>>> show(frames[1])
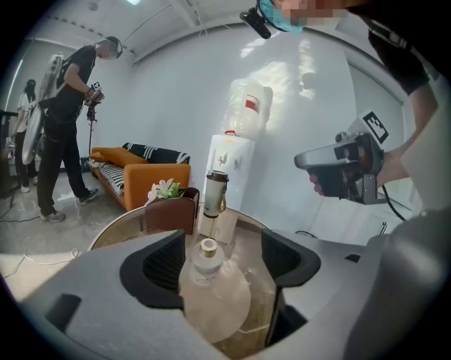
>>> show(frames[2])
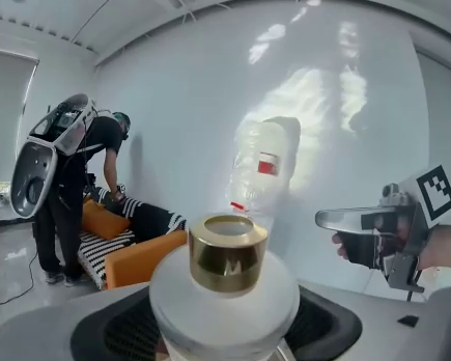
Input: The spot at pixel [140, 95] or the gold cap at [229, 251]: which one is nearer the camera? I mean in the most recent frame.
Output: The gold cap at [229, 251].
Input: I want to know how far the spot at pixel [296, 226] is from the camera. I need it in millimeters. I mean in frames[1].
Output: Approximately 890 millimetres.
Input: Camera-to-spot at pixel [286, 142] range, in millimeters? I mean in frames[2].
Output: The spot at pixel [286, 142] sits about 972 millimetres away.
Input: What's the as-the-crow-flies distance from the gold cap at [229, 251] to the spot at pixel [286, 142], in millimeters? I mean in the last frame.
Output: Close to 1035 millimetres.
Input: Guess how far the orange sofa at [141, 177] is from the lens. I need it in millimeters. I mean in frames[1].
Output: About 619 millimetres.
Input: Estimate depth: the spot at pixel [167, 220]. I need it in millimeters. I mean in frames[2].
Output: 1234 millimetres, roughly.
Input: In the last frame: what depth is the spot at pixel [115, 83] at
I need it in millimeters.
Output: Approximately 1806 millimetres.
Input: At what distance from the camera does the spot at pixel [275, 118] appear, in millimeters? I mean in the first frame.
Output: It's about 834 millimetres away.
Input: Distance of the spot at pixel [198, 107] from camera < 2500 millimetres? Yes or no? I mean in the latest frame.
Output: Yes.
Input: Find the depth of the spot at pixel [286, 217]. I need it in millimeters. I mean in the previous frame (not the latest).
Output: It's 913 millimetres away.
